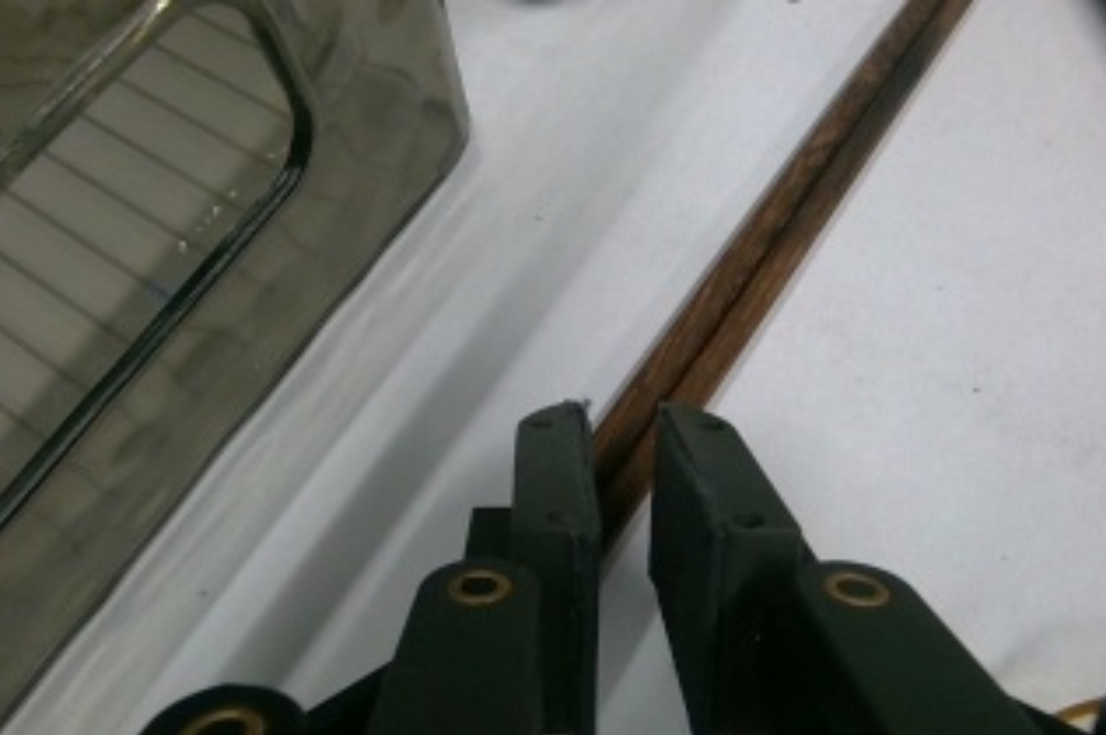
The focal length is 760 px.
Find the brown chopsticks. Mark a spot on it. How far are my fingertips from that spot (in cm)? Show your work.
Where the fingertips would meet: at (617, 470), depth ≈ 11.4 cm
Brown chopsticks: at (792, 194), depth ≈ 13.6 cm
Forward = object depth - fingertip depth = 13.6 - 11.4 = 2.2 cm
Right of the fingertips ≈ 3.3 cm
Down from the fingertips ≈ -4.8 cm
Straight-line distance = √(forward² + right² + down²) = √(2.2² + 3.3² + (-4.8)²) = 6.2 cm
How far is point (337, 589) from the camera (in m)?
0.12
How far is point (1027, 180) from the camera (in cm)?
13.4
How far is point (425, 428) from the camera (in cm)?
12.6
